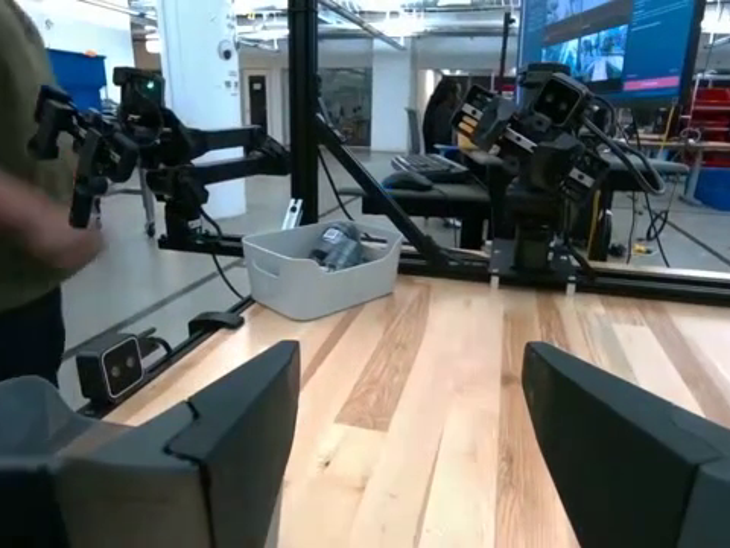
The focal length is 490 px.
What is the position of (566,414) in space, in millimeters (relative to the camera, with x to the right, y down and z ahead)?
(35, 25, 86)

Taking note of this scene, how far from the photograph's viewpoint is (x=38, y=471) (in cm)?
3.6

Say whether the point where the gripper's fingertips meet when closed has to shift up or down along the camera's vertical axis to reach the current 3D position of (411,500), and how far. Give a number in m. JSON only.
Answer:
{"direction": "down", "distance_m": 0.133}

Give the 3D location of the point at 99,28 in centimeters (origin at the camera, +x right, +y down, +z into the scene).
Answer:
(-253.0, -234.4, 469.5)

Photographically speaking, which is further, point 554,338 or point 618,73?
point 618,73

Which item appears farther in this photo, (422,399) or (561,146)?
(561,146)

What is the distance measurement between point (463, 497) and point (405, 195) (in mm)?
892

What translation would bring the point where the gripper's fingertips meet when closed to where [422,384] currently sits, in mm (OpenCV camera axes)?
(44, 87, 367)

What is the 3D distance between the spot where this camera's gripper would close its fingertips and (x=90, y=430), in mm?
290

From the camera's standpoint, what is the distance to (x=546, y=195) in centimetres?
69.1

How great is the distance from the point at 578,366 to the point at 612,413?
0.68 inches

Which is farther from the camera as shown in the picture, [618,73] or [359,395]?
[618,73]

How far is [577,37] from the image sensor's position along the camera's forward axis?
46.86 inches

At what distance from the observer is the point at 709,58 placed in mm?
4652

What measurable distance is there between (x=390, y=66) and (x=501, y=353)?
14.795ft

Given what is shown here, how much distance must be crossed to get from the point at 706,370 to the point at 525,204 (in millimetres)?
305

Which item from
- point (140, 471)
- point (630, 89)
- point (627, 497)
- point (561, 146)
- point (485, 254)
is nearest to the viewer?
point (140, 471)

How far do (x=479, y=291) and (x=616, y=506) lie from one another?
662 mm

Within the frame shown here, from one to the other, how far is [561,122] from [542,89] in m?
0.04

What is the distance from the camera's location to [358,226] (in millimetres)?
757

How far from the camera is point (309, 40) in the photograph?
0.72 metres

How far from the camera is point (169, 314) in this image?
281.5 cm

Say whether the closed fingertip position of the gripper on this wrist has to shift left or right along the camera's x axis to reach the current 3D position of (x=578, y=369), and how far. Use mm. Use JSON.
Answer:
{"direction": "right", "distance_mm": 28}

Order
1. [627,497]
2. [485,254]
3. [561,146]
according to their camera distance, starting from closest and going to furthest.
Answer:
1. [627,497]
2. [561,146]
3. [485,254]

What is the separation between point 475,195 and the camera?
45.78 inches

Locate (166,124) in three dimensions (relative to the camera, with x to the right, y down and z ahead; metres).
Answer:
(-0.324, -0.245, 0.808)

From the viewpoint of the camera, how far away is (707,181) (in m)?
5.05
